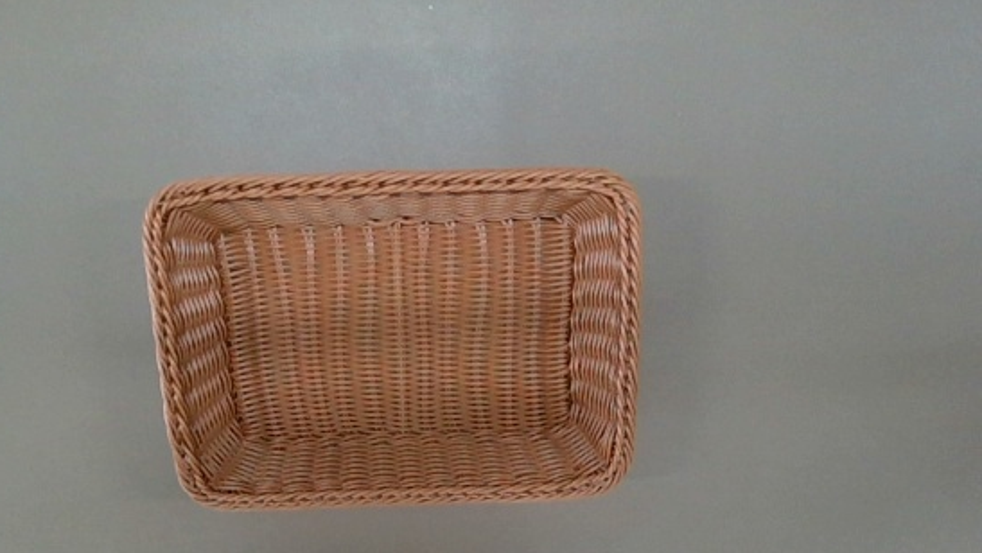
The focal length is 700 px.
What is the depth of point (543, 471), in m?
0.54
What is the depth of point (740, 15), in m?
0.50
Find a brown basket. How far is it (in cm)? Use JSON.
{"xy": [377, 336], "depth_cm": 55.1}
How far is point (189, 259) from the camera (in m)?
0.50
